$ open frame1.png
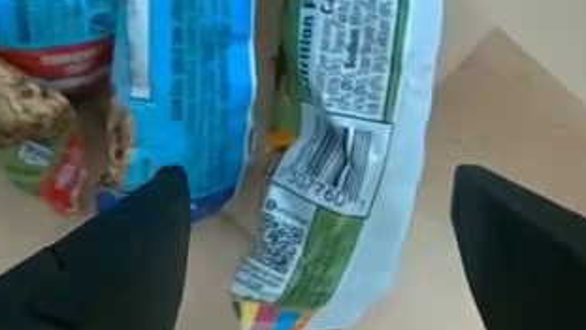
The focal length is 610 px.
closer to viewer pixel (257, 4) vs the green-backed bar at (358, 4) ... The green-backed bar at (358, 4).
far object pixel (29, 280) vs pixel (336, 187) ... Pixel (336, 187).
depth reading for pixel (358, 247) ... 126 millimetres.
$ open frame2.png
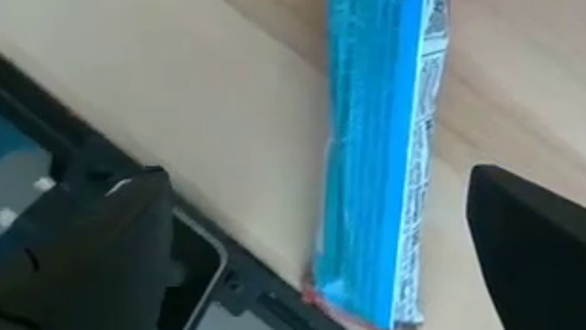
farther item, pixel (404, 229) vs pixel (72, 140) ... Pixel (72, 140).
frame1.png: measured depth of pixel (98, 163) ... 136 millimetres.
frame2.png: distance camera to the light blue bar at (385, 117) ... 156 millimetres.
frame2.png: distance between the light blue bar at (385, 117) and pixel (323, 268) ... 57 millimetres.
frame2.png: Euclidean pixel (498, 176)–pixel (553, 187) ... 88 millimetres.
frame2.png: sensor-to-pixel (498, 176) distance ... 102 millimetres.
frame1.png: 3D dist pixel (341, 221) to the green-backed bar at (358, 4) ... 42 millimetres.
